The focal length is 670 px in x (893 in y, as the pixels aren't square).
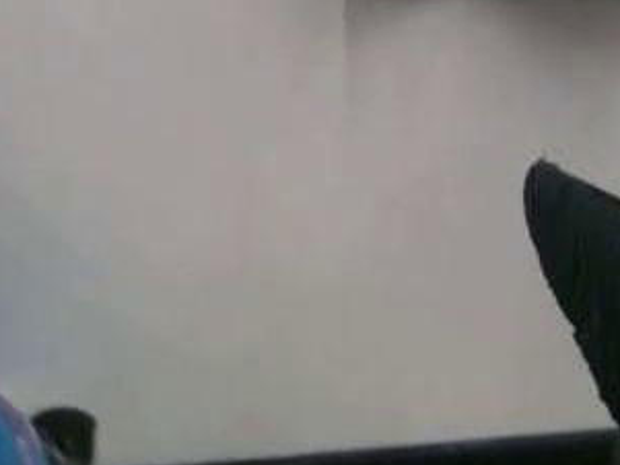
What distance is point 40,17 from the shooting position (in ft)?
1.530

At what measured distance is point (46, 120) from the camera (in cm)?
49.6

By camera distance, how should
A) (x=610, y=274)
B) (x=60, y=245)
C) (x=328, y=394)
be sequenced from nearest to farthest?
(x=610, y=274) → (x=60, y=245) → (x=328, y=394)

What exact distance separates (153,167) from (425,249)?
0.248 metres

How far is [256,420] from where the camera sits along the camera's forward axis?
25.41 inches

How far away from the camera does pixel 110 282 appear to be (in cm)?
56.0

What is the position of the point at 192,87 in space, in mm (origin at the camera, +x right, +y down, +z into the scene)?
(-94, -86, 512)

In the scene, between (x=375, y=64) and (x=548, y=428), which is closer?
(x=375, y=64)

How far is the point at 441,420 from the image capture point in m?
0.691

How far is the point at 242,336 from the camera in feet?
1.994

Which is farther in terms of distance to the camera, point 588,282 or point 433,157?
point 433,157

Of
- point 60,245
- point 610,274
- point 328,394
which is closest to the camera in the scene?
point 610,274

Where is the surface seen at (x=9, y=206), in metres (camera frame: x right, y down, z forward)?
(-0.248, -0.015, 0.514)

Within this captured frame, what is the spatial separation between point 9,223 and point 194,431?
0.233 meters

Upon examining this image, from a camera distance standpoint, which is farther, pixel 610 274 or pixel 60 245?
pixel 60 245

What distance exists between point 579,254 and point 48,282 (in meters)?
0.510

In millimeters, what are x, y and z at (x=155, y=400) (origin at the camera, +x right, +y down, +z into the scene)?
(-147, 118, 614)

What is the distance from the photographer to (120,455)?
0.631 metres

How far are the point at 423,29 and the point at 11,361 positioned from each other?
41.5 centimetres

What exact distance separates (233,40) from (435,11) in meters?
0.159

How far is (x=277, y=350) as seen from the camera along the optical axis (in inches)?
24.43

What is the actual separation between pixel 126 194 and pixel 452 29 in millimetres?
281

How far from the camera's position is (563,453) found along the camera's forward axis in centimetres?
73.9
